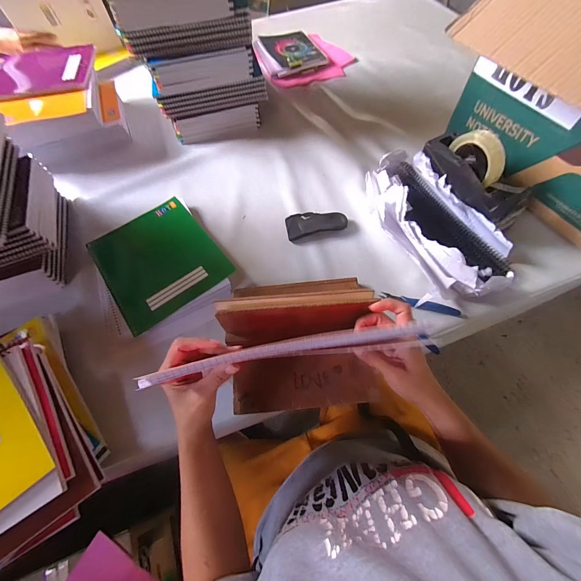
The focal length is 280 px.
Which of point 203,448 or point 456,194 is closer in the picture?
point 203,448

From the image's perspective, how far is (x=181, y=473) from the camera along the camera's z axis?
31.6 centimetres

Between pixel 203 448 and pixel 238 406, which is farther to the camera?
pixel 238 406

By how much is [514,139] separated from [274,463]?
0.745 meters

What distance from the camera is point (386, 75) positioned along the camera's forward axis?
0.786 m

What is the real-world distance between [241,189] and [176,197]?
141 millimetres

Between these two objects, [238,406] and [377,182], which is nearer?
[238,406]

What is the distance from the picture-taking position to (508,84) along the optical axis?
1.583ft

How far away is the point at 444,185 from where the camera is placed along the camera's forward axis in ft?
1.712

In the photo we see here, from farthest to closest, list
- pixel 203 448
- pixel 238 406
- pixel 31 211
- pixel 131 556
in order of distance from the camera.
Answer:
pixel 131 556, pixel 31 211, pixel 238 406, pixel 203 448

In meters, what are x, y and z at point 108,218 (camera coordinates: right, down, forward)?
(-0.392, -0.154, 0.602)

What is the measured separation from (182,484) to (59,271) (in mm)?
441

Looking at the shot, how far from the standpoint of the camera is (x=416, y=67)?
0.789 m

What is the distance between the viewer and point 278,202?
60.3cm

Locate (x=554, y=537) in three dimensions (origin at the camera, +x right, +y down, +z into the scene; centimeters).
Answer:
(18.9, 17.7, 20.0)

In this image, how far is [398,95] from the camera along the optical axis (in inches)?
28.83

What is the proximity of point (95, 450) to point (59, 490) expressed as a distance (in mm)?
49

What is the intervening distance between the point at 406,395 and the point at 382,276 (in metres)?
0.240

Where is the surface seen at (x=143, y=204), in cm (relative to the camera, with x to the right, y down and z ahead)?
(-32.9, -19.3, 62.5)

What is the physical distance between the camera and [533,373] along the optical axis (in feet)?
3.775

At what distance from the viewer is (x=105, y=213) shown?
23.97 inches

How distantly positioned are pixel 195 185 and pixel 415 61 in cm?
72.0

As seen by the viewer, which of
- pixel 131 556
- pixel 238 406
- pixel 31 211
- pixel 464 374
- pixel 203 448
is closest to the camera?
pixel 203 448
